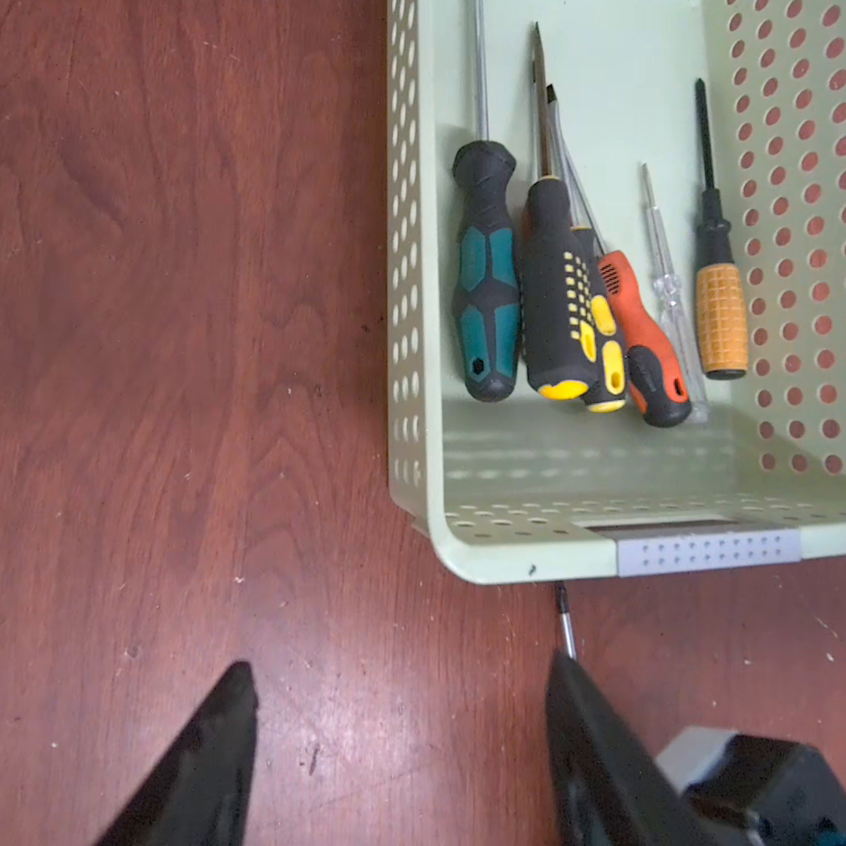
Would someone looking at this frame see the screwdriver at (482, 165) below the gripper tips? No
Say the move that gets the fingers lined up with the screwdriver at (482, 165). Right 3.3 centimeters; up 4.3 centimeters
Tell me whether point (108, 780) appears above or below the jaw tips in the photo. Below
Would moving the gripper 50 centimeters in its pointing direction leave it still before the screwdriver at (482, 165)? No
